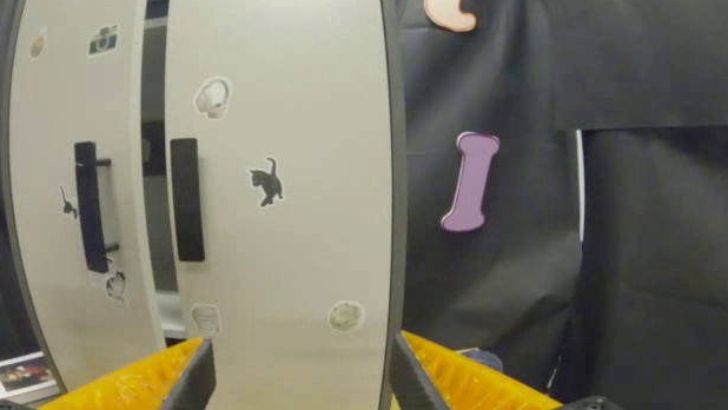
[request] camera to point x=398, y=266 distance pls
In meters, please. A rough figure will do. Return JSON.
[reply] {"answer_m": 0.44}
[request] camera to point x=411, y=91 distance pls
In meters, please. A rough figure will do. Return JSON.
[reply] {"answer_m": 0.96}
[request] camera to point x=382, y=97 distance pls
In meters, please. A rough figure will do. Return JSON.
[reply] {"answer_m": 0.39}
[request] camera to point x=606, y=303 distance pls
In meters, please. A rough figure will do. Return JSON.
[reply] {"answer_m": 0.85}
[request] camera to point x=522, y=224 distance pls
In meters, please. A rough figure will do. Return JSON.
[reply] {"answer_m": 1.06}
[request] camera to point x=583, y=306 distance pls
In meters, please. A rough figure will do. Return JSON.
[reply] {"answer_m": 0.98}
